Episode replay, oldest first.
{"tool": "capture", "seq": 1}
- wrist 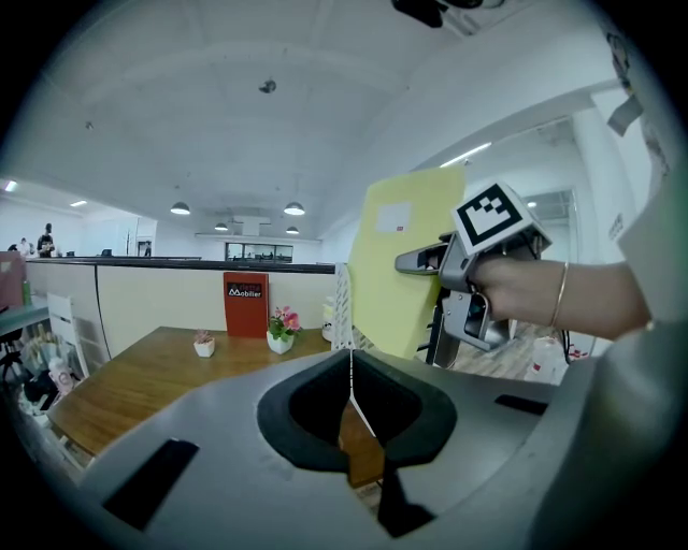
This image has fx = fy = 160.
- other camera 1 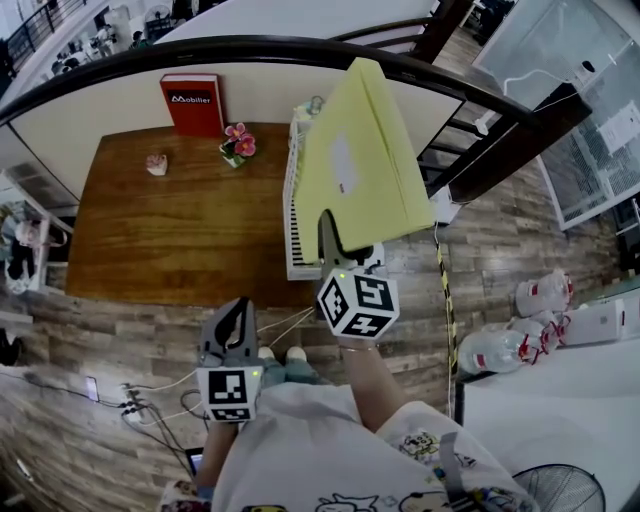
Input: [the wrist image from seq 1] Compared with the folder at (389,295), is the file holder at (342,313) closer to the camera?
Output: nope
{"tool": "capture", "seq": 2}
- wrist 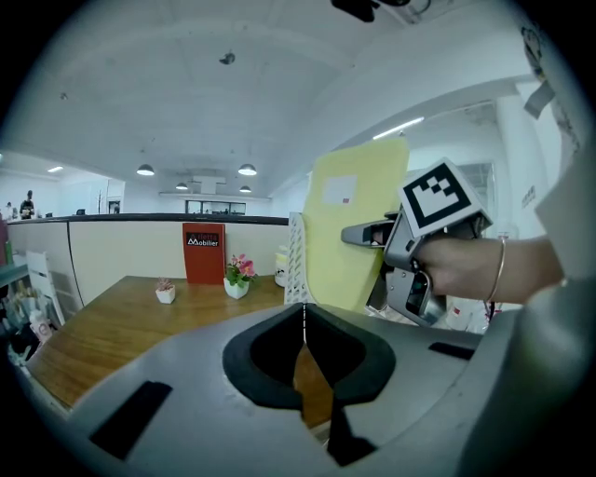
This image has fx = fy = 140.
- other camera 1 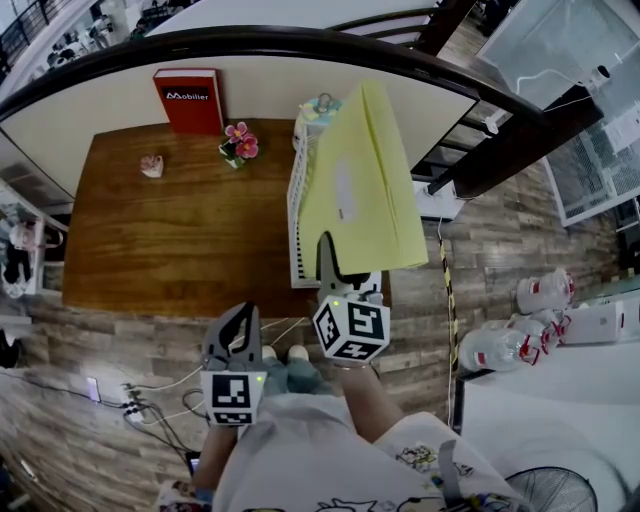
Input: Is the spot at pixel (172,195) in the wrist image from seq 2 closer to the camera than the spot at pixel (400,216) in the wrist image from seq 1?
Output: nope
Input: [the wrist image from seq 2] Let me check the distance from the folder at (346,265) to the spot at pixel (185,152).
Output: 563.6 centimetres
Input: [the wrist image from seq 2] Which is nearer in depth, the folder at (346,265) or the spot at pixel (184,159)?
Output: the folder at (346,265)
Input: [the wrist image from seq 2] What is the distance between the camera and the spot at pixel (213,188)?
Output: 494.6 centimetres
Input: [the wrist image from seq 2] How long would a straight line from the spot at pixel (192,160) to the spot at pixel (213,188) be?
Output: 135.2 centimetres
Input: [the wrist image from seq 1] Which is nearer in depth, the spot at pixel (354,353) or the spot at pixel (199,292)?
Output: the spot at pixel (354,353)
